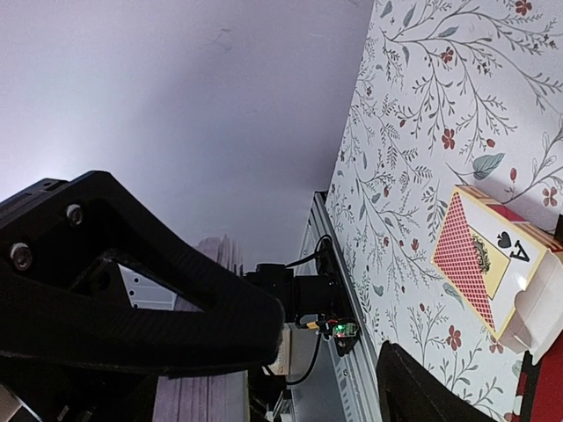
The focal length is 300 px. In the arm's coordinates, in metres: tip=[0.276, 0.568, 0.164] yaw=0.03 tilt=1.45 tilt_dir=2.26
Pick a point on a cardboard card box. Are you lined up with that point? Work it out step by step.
Cardboard card box: pixel (501, 263)
Going straight down, the gripper lands at: (547, 316)
Error right in the image: about -0.009 m
Error up in the image: about 0.036 m
Image right, in the arm's axes = (cos(yaw), sin(yaw)) = (cos(0.03), sin(0.03)) = (1.000, 0.030)
Image up, in the arm's axes = (-sin(yaw), cos(yaw)) = (-0.030, 1.000)
Move = error right * image right + error up * image up = -0.009 * (1.000, 0.030) + 0.036 * (-0.030, 1.000) = (-0.010, 0.036) m
New position = tip + move = (0.276, 0.568) + (-0.010, 0.036) = (0.266, 0.604) m
Distance to move = sqrt((-0.010)^2 + 0.036^2) = 0.037 m
Lined up (within 0.02 m)? 0.037 >= 0.02, so no
